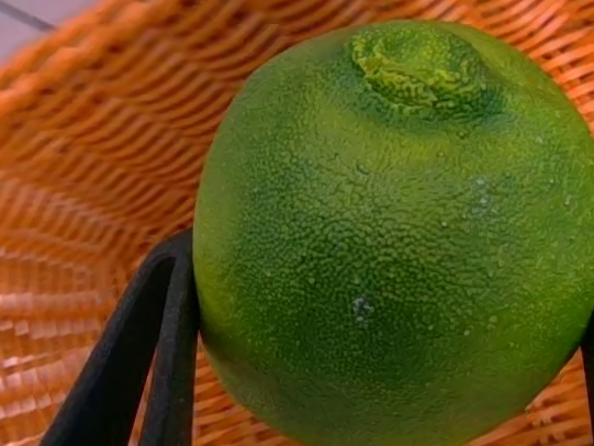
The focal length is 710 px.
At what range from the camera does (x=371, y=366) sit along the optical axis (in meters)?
0.095

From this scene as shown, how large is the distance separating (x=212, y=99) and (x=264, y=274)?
13.6cm

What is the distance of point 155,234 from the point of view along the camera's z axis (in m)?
0.276

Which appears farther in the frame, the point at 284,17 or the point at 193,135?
the point at 193,135

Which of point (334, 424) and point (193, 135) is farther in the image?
point (193, 135)

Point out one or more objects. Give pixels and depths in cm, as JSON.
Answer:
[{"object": "lime", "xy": [396, 235], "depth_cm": 9.2}]

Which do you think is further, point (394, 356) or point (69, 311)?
point (69, 311)

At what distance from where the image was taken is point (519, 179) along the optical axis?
0.095 m

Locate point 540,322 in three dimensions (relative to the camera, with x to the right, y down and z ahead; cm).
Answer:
(3.4, 1.4, 9.7)

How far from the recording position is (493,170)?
0.094 metres

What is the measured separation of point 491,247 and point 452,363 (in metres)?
0.017

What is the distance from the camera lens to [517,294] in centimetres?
9.4

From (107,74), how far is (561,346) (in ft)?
0.493

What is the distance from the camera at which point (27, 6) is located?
0.193m

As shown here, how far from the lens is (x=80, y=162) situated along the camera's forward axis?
0.773 feet

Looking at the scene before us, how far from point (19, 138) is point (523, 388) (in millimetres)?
170

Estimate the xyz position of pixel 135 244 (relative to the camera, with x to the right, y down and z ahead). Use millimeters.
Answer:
(-61, 9, 275)

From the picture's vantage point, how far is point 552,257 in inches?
3.79
